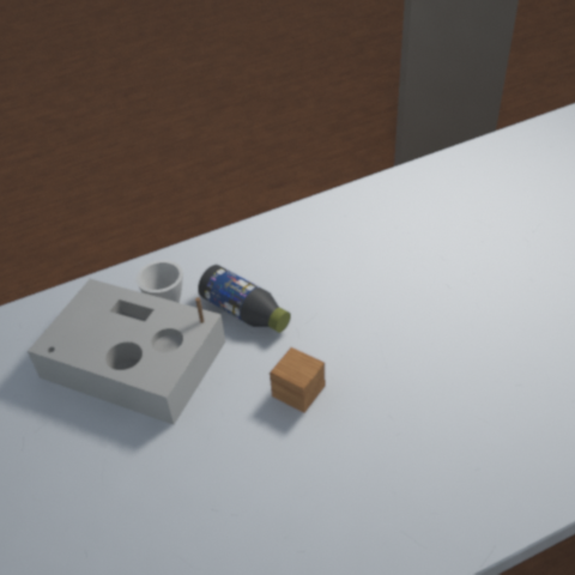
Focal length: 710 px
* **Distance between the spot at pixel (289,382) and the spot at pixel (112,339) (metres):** 0.228m
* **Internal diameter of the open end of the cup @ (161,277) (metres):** 0.054m
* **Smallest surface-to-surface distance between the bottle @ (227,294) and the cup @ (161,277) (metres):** 0.021m
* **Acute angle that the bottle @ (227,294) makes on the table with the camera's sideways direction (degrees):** 39°
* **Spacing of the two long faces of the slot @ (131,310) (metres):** 0.024m
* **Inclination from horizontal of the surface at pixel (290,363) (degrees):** 0°
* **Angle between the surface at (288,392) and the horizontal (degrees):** 90°
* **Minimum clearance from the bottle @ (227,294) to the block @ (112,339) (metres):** 0.029m
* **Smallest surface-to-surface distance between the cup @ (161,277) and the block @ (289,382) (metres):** 0.187m
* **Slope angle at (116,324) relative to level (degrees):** 0°
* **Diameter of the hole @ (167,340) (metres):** 0.040m
